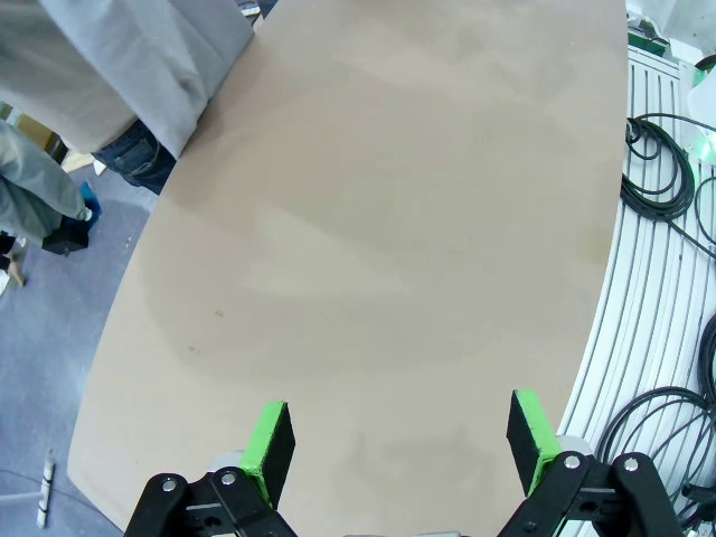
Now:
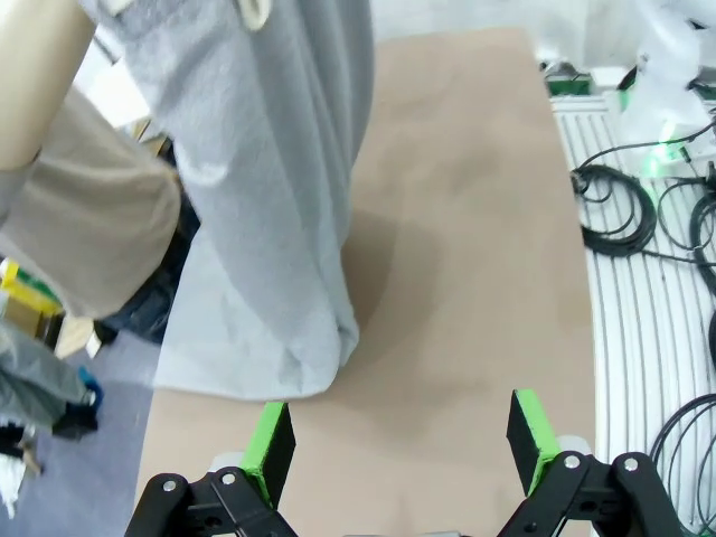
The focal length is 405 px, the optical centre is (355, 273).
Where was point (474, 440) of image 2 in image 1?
[458, 337]
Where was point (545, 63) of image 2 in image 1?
[628, 14]
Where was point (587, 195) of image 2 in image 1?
[635, 147]
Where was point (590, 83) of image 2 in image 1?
[666, 50]
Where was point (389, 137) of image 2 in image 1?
[459, 18]
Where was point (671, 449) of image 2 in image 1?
[634, 423]
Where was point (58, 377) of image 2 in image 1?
[59, 191]
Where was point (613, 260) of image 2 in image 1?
[639, 218]
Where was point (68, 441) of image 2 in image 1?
[56, 255]
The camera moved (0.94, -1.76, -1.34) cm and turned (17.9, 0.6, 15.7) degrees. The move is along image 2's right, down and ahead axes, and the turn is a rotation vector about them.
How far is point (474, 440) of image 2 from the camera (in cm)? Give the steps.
In image 1: (458, 337)
Lens distortion: too large to triangulate
Depth ≈ 38.7 cm
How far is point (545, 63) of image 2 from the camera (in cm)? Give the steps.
In image 1: (628, 14)
Lens distortion: too large to triangulate
Depth ≈ 147.2 cm
